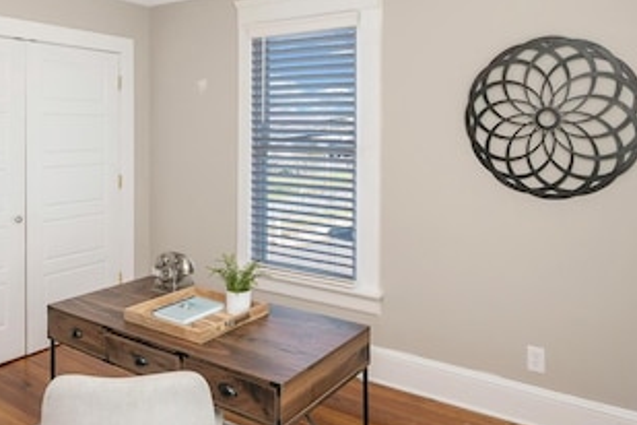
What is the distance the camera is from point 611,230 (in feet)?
9.04

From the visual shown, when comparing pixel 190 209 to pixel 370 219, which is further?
pixel 190 209

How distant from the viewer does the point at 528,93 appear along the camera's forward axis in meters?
2.82

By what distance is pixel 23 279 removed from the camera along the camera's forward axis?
3.52 metres

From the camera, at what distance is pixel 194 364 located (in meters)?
1.85

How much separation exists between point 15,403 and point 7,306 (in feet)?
2.31

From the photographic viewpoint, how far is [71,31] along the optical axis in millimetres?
3575

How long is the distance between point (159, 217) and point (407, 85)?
221 centimetres

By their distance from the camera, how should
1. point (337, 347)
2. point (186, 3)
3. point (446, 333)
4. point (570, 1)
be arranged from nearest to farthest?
point (337, 347) → point (570, 1) → point (446, 333) → point (186, 3)

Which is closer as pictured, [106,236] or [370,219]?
[370,219]

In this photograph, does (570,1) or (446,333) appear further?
(446,333)

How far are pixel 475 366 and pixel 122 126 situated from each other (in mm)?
2864

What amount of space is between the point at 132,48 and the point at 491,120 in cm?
267

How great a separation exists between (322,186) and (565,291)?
4.69ft

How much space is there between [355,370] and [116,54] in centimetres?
299

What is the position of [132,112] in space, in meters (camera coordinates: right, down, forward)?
(-1.44, -0.77, 4.12)

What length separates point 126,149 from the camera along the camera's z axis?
13.5ft

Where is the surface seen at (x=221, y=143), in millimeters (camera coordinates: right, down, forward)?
(-704, -500, 3895)

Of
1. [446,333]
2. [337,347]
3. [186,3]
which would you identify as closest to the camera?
[337,347]

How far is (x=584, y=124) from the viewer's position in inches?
107

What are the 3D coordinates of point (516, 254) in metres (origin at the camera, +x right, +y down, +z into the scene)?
(0.97, 0.20, 2.97)

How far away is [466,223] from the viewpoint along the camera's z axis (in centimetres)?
309

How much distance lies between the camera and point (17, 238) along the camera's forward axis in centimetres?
343
